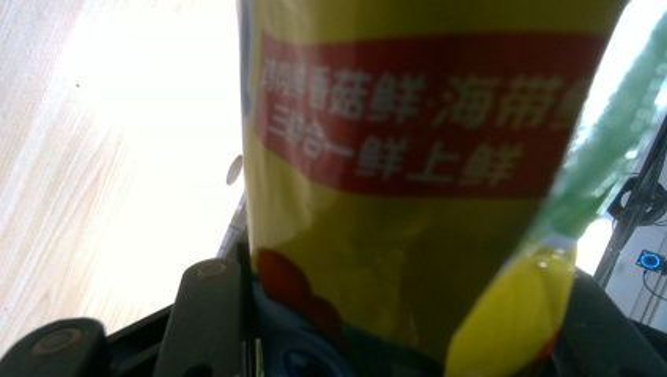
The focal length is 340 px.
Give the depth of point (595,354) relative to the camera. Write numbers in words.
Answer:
Two inches.
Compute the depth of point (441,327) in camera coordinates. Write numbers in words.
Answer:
Two inches.
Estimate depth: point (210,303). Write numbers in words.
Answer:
Three inches.
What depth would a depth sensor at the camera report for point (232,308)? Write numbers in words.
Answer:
Three inches.
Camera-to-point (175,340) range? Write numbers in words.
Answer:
Two inches.
